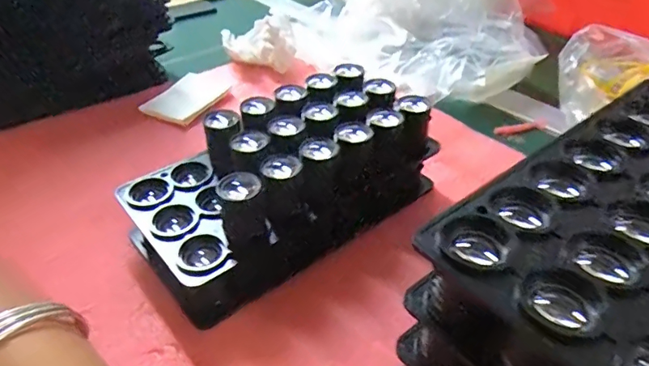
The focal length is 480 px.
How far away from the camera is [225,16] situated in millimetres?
693

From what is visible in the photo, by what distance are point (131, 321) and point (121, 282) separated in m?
0.036

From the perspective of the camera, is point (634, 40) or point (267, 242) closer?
point (267, 242)

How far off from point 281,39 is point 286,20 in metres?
0.049

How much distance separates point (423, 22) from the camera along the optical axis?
50.7cm

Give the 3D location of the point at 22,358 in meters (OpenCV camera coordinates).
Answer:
(-0.117, 0.068, 0.185)

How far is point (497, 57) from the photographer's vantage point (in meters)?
0.457

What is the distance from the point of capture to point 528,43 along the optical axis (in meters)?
0.467

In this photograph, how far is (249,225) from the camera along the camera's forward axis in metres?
0.258

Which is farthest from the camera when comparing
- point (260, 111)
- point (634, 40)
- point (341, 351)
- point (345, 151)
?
point (634, 40)

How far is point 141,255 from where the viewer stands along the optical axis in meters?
0.300

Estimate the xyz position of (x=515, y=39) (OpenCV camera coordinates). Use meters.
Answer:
(0.186, -0.140, 0.467)

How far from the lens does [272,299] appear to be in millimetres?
270

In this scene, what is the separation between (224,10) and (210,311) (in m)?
0.542

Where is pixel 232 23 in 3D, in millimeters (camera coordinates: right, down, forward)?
(-137, -239, 714)

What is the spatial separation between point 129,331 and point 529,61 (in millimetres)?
422

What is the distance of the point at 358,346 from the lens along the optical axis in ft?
0.834

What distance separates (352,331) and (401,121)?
0.129 meters

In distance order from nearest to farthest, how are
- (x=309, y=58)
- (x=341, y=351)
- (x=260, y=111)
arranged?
(x=341, y=351) → (x=260, y=111) → (x=309, y=58)

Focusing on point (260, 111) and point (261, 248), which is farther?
point (260, 111)

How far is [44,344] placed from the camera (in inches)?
7.62

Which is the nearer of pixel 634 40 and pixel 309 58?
pixel 634 40

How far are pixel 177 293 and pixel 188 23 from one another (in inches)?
16.68
